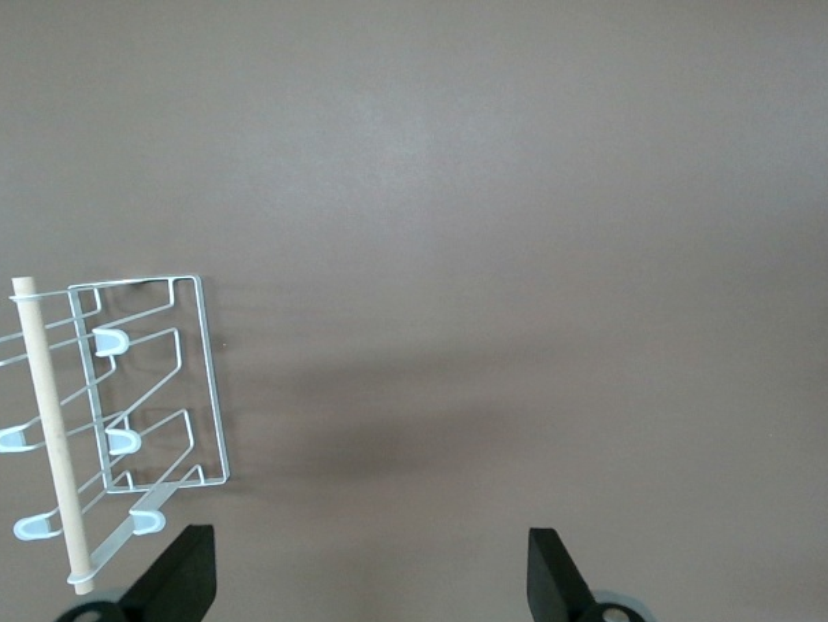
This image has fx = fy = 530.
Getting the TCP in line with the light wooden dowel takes 262 millimetres left and 77 millimetres up.
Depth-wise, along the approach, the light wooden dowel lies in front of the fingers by 216 millimetres.
